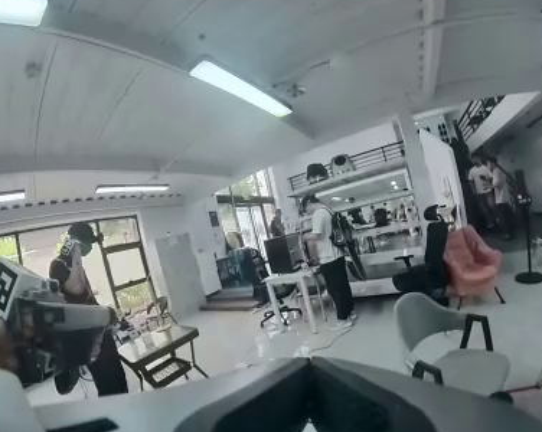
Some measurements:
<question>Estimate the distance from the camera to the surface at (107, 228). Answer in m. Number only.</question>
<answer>4.34</answer>
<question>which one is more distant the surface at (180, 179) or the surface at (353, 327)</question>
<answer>surface at (180, 179)</answer>
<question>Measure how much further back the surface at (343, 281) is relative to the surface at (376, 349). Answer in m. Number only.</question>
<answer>0.71</answer>
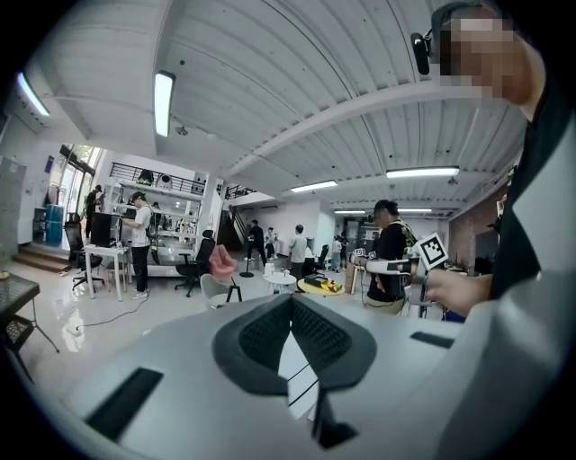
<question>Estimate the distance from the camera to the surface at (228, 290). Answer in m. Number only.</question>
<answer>1.45</answer>
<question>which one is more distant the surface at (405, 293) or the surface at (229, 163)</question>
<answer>surface at (229, 163)</answer>
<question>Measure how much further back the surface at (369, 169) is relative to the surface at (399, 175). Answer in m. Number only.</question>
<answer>0.69</answer>
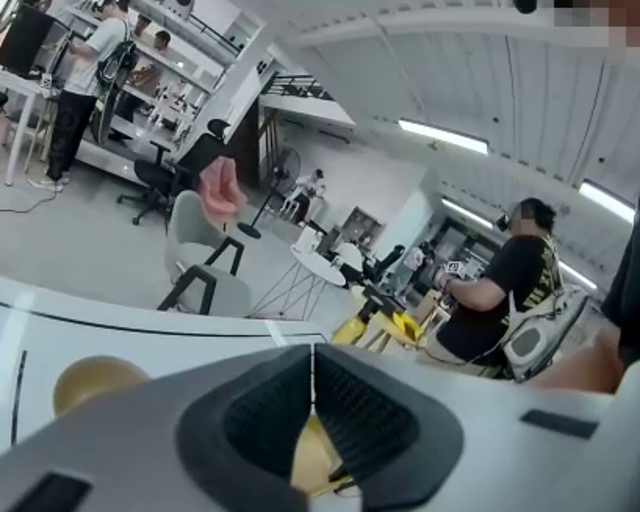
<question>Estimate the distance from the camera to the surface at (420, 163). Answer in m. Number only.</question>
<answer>4.24</answer>
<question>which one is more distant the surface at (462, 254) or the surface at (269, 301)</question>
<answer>surface at (462, 254)</answer>
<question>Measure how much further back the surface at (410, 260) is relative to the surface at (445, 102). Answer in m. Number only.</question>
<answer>2.64</answer>
